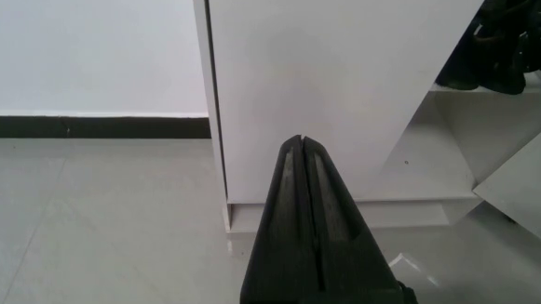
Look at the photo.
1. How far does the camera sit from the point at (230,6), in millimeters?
283 mm
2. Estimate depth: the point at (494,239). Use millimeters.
727 mm
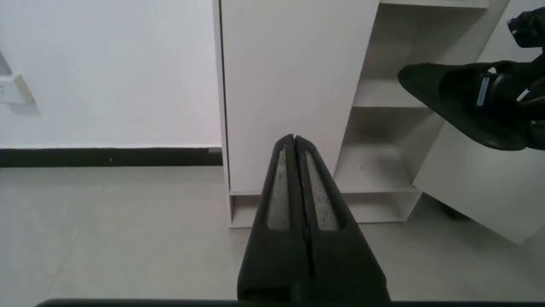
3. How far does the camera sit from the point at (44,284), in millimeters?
658 mm
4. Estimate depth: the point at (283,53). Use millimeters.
509 mm
